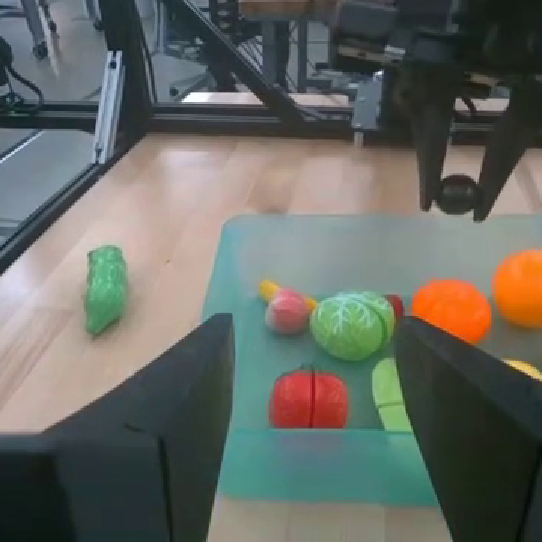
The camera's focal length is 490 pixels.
With the gripper opened to 0.038m, will the dark ball fit between the fingers? Return JSON. Answer: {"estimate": true}
Compute the depth of the dark ball in camera coordinates. Give it in m. Roughly is fine. Return JSON. Answer: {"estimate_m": 0.27}
